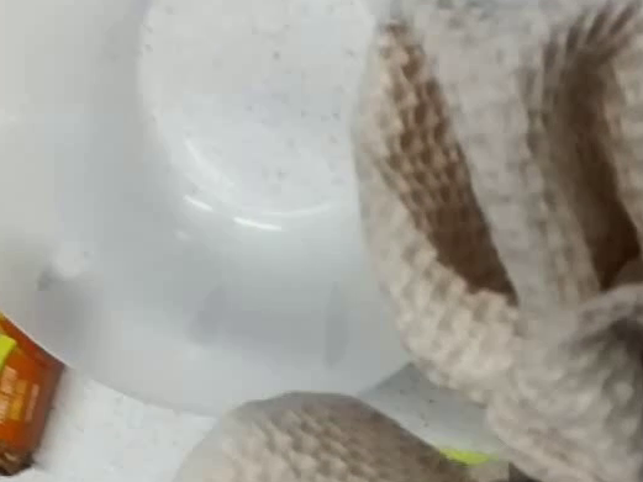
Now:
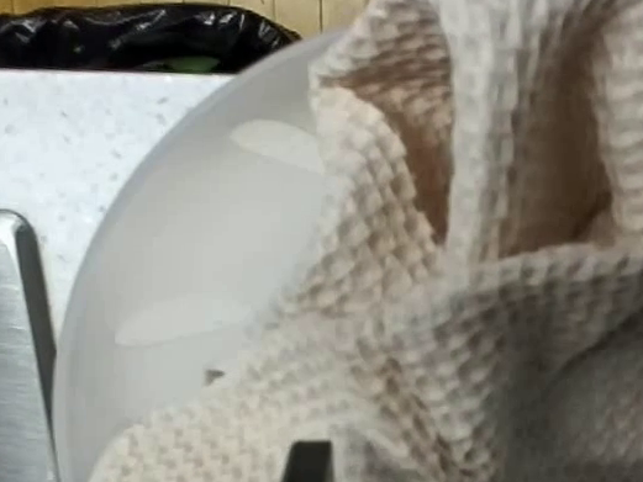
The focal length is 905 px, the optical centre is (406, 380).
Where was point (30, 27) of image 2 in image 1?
out of view
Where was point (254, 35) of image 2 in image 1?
out of view
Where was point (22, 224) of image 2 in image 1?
out of view
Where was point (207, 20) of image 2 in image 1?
out of view
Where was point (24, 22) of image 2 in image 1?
out of view
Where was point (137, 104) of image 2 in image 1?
out of view
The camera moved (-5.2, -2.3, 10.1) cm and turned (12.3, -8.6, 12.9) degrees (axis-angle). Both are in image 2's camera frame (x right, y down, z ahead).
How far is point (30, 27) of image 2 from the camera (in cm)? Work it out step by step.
Match in image 1: out of view, so can't triangulate
Depth ≈ 63.6 cm
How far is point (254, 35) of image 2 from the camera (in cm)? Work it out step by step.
Match in image 1: out of view, so can't triangulate
Depth ≈ 61.5 cm
